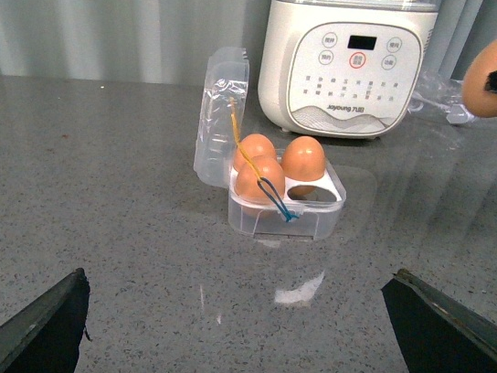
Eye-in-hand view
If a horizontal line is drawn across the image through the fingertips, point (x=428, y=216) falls above it.
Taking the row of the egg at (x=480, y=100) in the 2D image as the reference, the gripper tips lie below it.
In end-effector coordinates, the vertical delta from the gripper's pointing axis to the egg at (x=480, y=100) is 0.008 m up.
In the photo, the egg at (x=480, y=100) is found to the right of the gripper.
